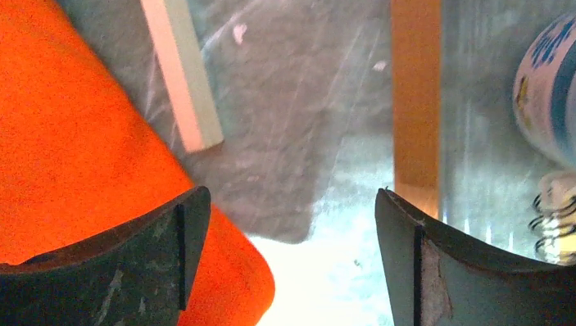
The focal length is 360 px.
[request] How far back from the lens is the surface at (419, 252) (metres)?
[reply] 0.09 m, roughly.
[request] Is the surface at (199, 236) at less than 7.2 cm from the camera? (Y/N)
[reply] N
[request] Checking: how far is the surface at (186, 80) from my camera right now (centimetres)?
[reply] Estimated at 18 cm.
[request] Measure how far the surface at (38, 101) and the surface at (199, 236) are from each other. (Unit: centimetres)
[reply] About 10 cm.
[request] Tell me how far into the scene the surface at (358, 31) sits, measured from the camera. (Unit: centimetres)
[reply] The camera is 17 cm from the surface at (358, 31).
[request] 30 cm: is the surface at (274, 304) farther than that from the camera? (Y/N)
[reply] N
